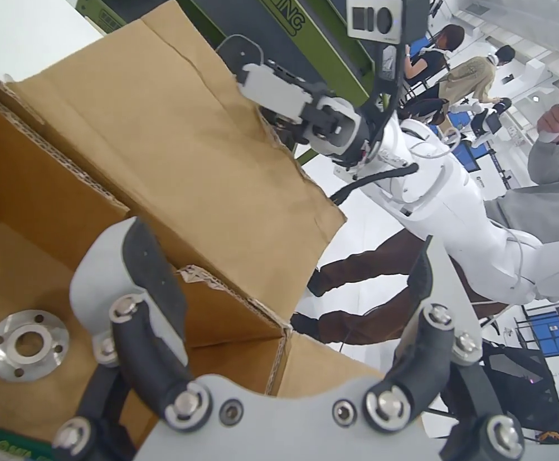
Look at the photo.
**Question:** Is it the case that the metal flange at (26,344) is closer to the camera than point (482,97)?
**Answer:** Yes.

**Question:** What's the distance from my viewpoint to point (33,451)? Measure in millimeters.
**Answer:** It's about 181 mm away.

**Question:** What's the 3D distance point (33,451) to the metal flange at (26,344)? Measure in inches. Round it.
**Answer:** Approximately 3 in.

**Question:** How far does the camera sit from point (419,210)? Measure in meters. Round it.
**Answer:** Roughly 0.35 m.

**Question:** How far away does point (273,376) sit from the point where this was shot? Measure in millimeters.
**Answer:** Somewhere near 186 mm.

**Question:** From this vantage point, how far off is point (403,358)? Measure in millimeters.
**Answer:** Looks like 70 mm.

